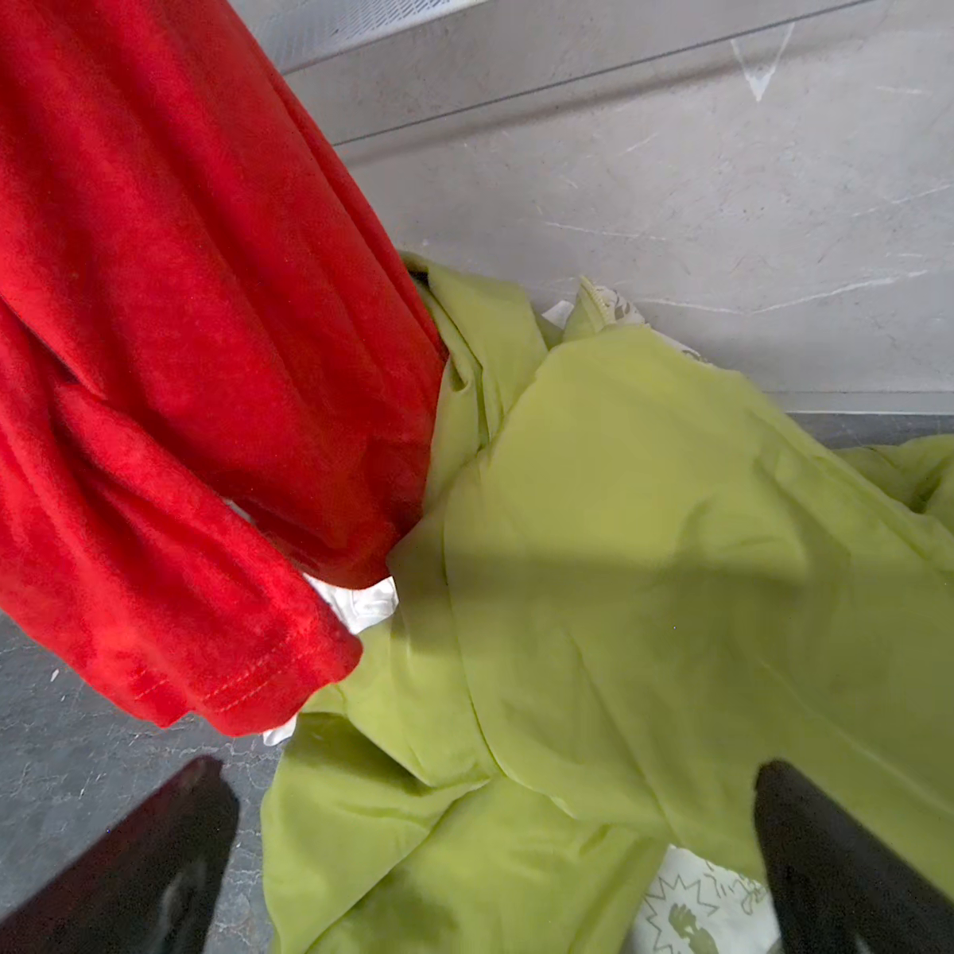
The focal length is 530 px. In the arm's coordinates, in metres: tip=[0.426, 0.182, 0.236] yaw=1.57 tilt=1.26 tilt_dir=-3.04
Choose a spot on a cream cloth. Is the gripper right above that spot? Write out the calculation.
Cream cloth: pixel (697, 913)
Spot straight below the gripper: (616, 927)
Offset right in the image ≈ 0.033 m
Offset up in the image ≈ 0.005 m
Image right, in the arm's axes = (cos(yaw), sin(yaw)) = (cos(1.57), sin(1.57)) = (0.001, 1.000)
Image up, in the arm's axes = (-sin(yaw), cos(yaw)) = (-1.000, 0.001)
Move = offset right × image right + offset up × image up = 0.033 × (0.001, 1.000) + 0.005 × (-1.000, 0.001) = (-0.005, 0.033) m
Target = tip + move = (0.426, 0.182) + (-0.005, 0.033) = (0.421, 0.215) m
Length of the move = √((-0.005)² + 0.033²) = 0.033 m
Lined up (within 0.02 m)? 0.033 ≥ 0.02, so no
